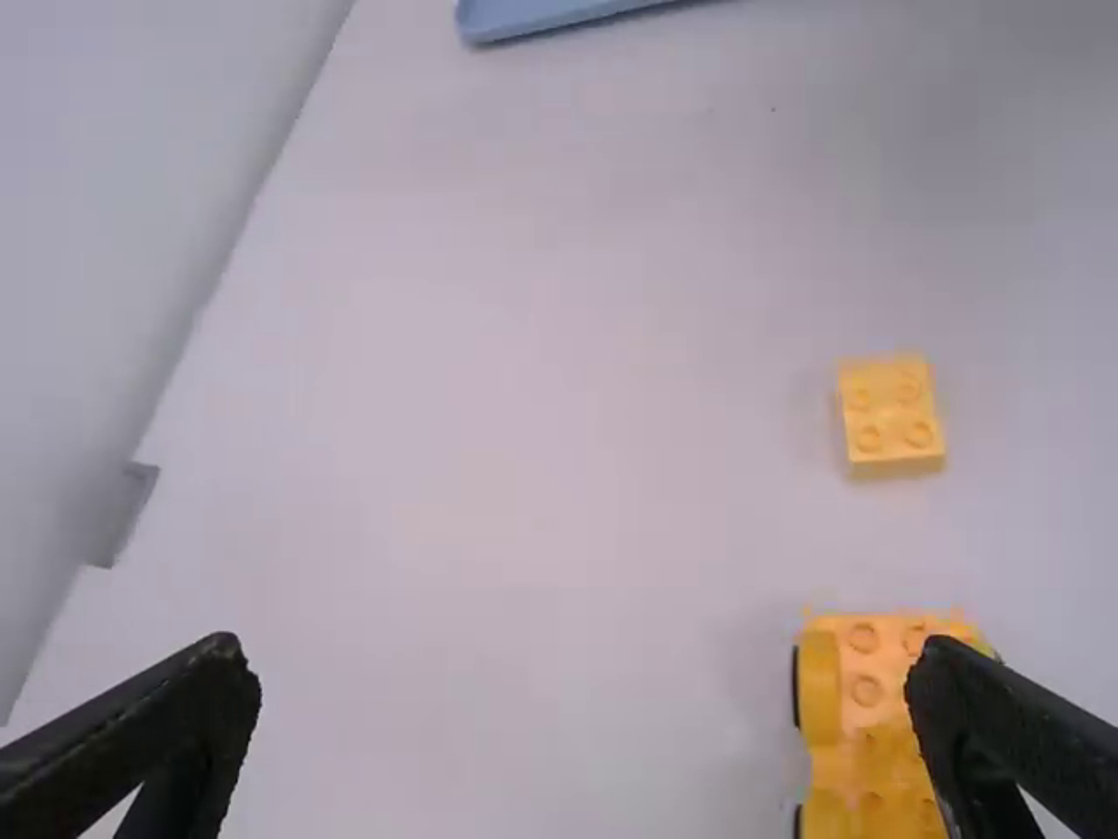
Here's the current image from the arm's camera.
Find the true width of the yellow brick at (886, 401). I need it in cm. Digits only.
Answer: 3.1
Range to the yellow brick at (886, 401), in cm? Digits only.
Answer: 24.9
